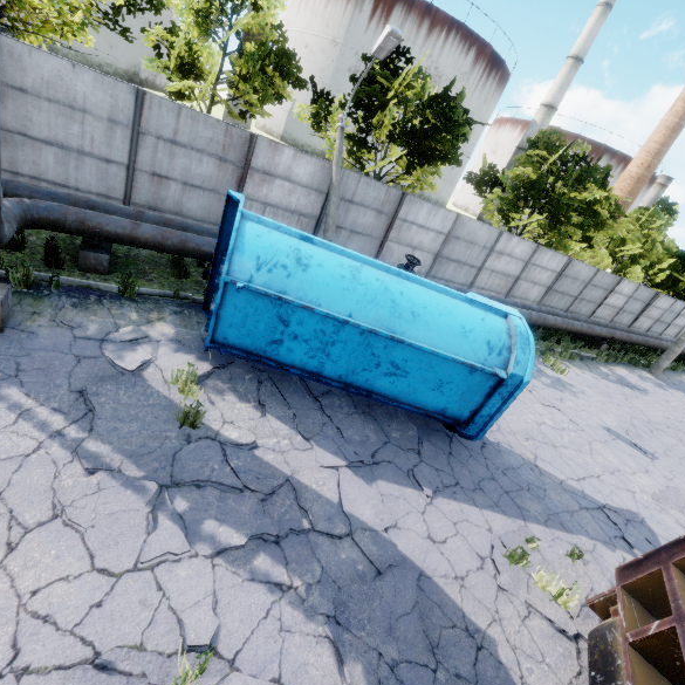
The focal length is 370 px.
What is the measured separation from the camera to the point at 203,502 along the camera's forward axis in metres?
4.71

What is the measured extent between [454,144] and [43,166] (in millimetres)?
15736

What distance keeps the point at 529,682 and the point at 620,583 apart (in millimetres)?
1724

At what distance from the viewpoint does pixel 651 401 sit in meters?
16.5

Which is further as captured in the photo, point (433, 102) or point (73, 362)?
point (433, 102)

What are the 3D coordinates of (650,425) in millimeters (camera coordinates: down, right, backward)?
(2947, 10965, -13699)

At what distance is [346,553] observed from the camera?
4.92 metres

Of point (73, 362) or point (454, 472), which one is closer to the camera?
point (73, 362)

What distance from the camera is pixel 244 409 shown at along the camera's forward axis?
642cm

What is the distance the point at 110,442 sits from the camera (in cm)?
488

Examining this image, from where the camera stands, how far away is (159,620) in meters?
3.58

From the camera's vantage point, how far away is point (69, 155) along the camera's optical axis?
29.9ft

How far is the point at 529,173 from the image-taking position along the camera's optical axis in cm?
1786

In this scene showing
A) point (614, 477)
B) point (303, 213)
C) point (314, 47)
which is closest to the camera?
point (614, 477)

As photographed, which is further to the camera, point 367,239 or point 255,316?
point 367,239

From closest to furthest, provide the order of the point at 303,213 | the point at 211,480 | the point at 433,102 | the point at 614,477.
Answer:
the point at 211,480 → the point at 614,477 → the point at 303,213 → the point at 433,102

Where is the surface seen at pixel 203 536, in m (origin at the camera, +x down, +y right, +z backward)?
(2.26, -1.63, -4.37)

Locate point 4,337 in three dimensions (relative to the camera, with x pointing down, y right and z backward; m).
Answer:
(-0.08, -5.27, -5.70)

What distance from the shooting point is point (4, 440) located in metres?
4.40

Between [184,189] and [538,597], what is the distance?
12061 millimetres

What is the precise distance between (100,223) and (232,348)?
426 centimetres

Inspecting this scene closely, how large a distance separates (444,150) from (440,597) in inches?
714

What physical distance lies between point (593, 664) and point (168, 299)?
9380 mm
